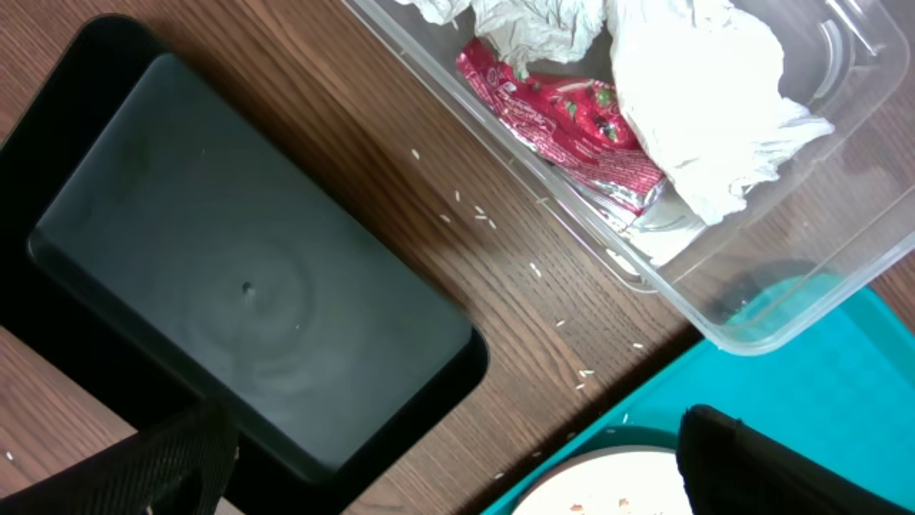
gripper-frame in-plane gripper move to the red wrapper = 5.1 centimeters to the right and 3.5 centimeters up
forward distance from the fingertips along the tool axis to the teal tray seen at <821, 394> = 15.4 centimeters
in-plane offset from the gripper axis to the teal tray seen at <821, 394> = 23.0 centimeters to the right and 13.3 centimeters down
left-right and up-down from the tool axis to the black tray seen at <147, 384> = 20.2 centimeters to the left and 13.3 centimeters down
